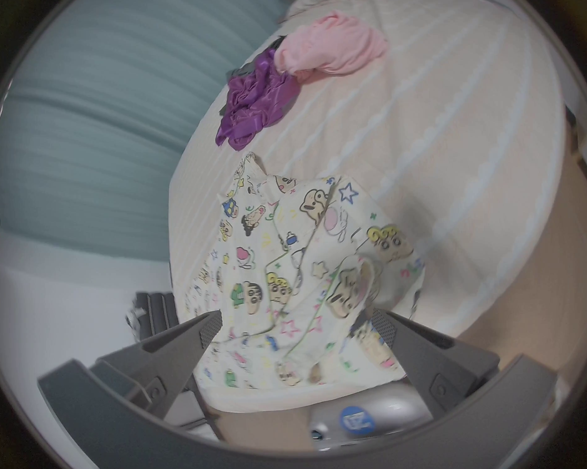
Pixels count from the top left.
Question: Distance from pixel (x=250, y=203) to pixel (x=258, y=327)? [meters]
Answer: 0.221

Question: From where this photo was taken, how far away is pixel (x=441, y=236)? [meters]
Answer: 0.123

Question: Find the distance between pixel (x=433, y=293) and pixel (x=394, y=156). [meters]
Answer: 0.155

